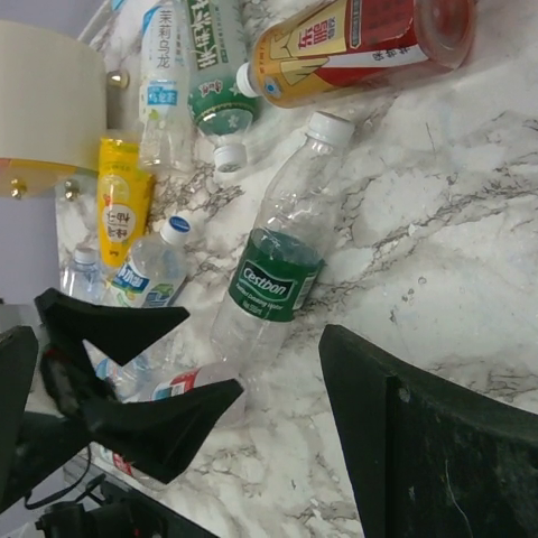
Decreasing the gripper's distance from the dark green label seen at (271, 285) requires a lateral move to the right.
Taking the orange bottle as reference, the dark green label appears on the left side in the photo.
The way the dark green label must go, vertically in the frame, to land at the orange bottle is up.
